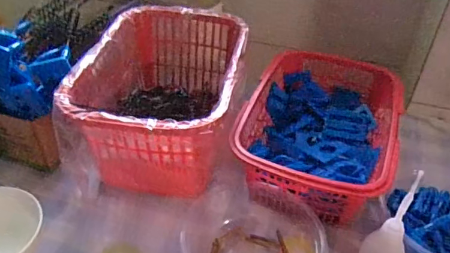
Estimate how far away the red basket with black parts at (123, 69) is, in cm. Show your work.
Edges: (54, 100), (238, 102)
True size ≈ 20.6 cm
Size in the image = sqrt((238 - 54)^2 + (102 - 100)^2) = 184 px
Focal length ≈ 420 px
Depth = focal length * true size / size in the image = 420 * 20.6 / 184 = 47.0 cm
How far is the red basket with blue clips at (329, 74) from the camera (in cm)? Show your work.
Edges: (230, 141), (399, 141)
True size ≈ 18.3 cm
Size in the image = 399 - 230 = 169 px
Depth = focal length * true size / size in the image = 420 * 18.3 / 169 = 45.5 cm
